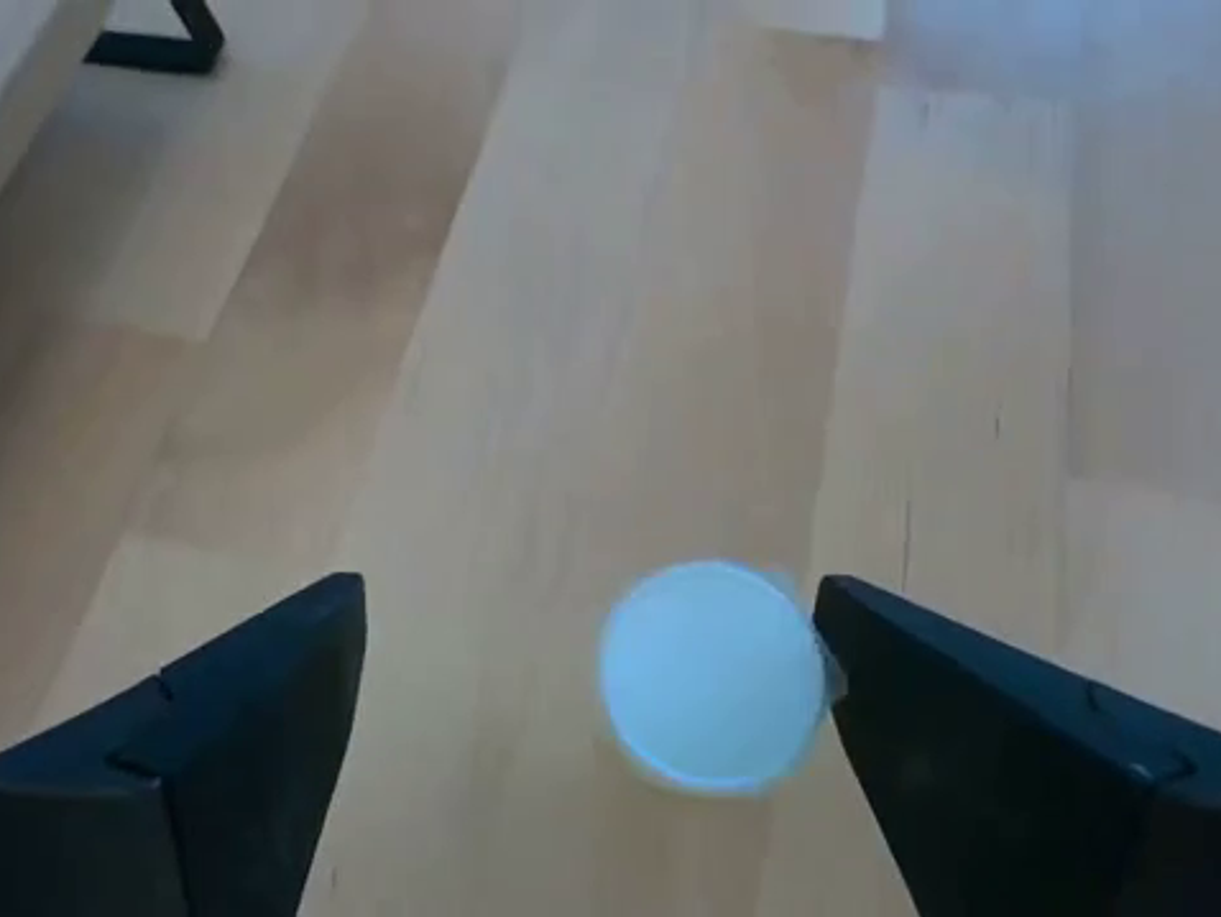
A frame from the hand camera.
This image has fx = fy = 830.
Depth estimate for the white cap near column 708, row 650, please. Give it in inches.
3.8

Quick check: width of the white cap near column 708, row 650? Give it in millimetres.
25

